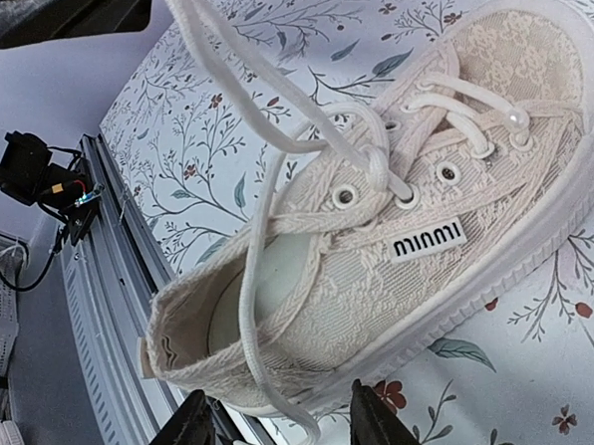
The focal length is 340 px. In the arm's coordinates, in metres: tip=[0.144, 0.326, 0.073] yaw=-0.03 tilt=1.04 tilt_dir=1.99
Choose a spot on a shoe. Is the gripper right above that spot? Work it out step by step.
Shoe: at (427, 209)
Where the gripper would land: (324, 398)
Error right in the image: about 0.050 m
Error up in the image: about 0.055 m
Image right, in the arm's axes = (cos(yaw), sin(yaw)) = (cos(-0.03), sin(-0.03)) = (1.000, -0.030)
Image up, in the arm's axes = (-sin(yaw), cos(yaw)) = (0.030, 1.000)
Move = error right * image right + error up * image up = 0.050 * (1.000, -0.030) + 0.055 * (0.030, 1.000) = (0.052, 0.053) m
Goal = tip + move = (0.144, 0.326) + (0.052, 0.053) = (0.196, 0.379) m
Distance to move = sqrt(0.052^2 + 0.053^2) = 0.074 m
Lined up (within 0.02 m)? 0.074 >= 0.02, so no
